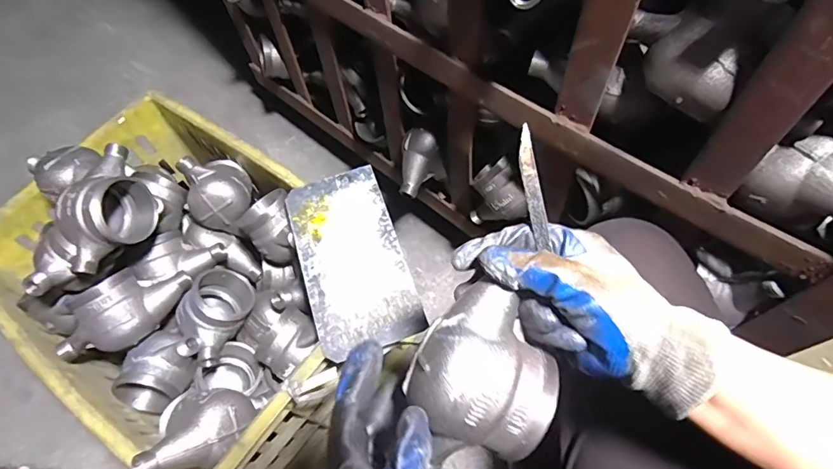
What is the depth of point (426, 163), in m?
0.701
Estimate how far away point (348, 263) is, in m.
0.580
